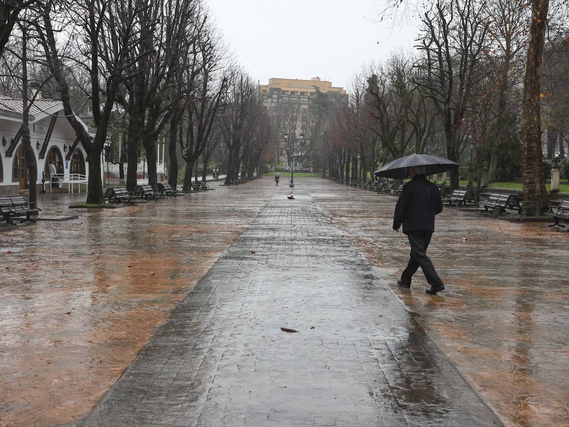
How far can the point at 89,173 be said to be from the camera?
81.4 feet

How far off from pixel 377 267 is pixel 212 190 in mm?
38274

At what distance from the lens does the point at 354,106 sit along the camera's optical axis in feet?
219

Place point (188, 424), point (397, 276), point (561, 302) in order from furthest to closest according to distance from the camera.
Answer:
point (397, 276)
point (561, 302)
point (188, 424)

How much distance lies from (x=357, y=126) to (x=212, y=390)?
188 feet

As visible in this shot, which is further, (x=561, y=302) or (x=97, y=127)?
(x=97, y=127)

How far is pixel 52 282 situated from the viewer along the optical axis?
875cm

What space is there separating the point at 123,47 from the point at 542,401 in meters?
21.4

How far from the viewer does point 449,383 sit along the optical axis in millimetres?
4711

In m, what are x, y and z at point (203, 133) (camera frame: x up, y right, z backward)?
(5.80, -5.85, -44.92)

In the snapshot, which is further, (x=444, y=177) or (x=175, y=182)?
(x=444, y=177)

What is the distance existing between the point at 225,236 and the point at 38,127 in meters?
23.3

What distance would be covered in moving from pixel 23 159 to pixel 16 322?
103ft

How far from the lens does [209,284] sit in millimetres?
8701

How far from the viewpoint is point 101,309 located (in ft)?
23.2

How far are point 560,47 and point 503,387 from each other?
21.8 m

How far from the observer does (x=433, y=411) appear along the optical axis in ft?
13.6

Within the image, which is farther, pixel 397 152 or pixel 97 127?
pixel 397 152

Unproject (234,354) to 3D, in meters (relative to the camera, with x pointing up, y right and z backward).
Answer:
(-1.21, -0.43, -5.32)

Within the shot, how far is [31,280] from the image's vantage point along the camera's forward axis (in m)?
8.87

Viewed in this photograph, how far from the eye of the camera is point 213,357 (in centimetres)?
526

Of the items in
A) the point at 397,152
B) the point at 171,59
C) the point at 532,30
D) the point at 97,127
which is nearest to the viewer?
the point at 532,30

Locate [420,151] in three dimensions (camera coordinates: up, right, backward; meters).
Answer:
(4.55, 9.94, -45.63)
